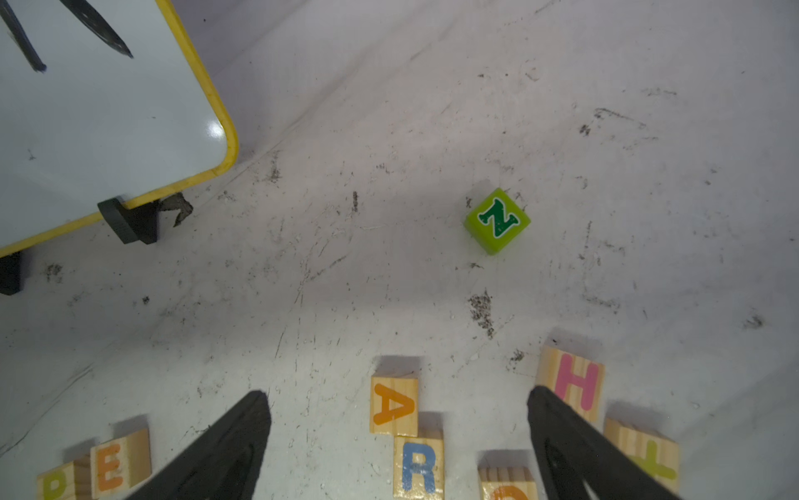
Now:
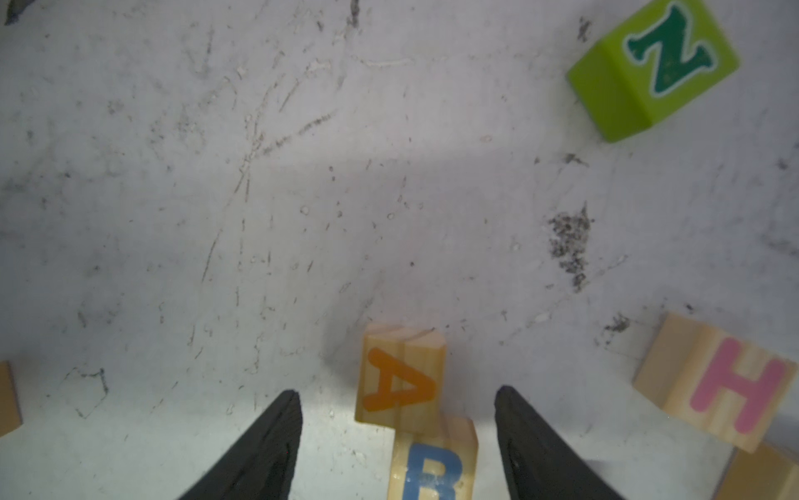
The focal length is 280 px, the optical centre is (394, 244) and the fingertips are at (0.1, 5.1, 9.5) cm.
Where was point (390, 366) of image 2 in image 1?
[387, 394]
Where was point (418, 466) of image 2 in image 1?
[409, 458]
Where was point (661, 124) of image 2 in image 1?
[505, 248]
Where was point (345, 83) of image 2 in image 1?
[352, 239]
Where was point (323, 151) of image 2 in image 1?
[342, 275]
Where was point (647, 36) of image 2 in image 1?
[487, 213]
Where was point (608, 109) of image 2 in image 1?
[484, 240]
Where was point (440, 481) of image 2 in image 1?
[423, 467]
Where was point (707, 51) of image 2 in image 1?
[514, 216]
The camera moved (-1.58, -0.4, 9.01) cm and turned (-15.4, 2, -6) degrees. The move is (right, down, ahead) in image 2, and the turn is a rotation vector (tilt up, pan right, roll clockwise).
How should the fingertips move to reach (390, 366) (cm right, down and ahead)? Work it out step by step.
Same point in image 1: (387, 394)
Lens distortion: small, but non-square pixels can throw off triangulation
Depth by eye ≈ 9.8 cm
Right of the camera ≈ -0.1 cm
Down from the camera ≈ 4.0 cm
Offset = (right, down, depth) - fingertips = (-0.1, 4.0, 9.8) - (0.1, 5.1, 9.5) = (-0.2, -1.1, 0.3) cm
If I closed now, would that point be between the fingertips? maybe
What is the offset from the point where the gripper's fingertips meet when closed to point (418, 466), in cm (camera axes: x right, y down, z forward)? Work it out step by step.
Same point in image 1: (409, 458)
Lens distortion: small
With the camera's turn undone = (409, 458) rotated by (15.4, -2, 6) degrees = (382, 357)
Shift in y = 357 - 466 = -109 px
Pixels from centre = 357 - 244 = 113 px
Depth = (focal length * move down - pixels from centre * move ahead) / shift = (280 * (-0.4) - 113 * 9.01) / (-109) = (-112 - 1018.13) / (-109) = -1130.13 / (-109) = 10.4 cm
Right of the camera ≈ 0.9 cm
Down from the camera ≈ 7.7 cm
Offset = (right, down, depth) - fingertips = (0.9, 7.7, 10.4) - (0.1, 5.1, 9.5) = (0.8, 2.6, 0.9) cm
If I closed now, would that point be between the fingertips? no
